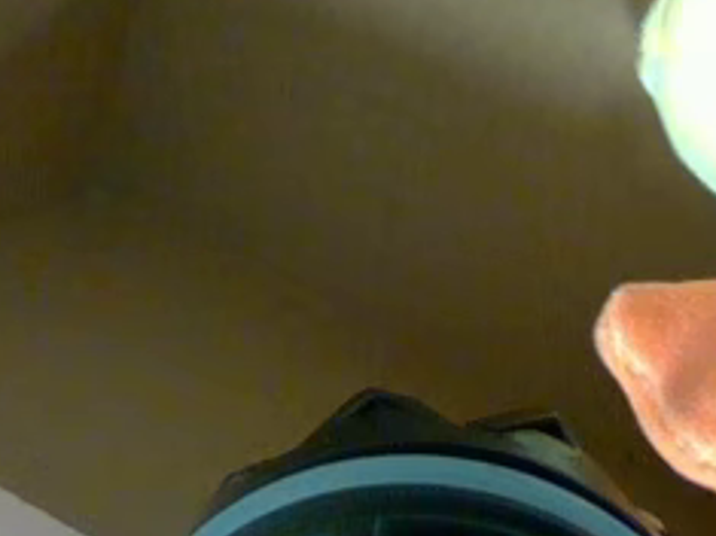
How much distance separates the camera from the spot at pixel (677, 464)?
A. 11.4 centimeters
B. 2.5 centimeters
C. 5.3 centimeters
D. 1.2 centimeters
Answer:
A
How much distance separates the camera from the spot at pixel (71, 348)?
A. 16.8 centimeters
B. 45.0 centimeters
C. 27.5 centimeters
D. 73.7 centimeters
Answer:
A
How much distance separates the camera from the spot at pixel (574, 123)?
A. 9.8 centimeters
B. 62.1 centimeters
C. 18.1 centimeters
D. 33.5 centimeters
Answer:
C
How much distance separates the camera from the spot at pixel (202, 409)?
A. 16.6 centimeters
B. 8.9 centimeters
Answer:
A
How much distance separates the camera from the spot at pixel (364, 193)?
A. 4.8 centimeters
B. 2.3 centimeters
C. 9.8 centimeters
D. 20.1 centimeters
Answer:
D
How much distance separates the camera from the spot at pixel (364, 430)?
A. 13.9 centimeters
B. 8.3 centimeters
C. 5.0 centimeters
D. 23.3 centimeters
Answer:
B
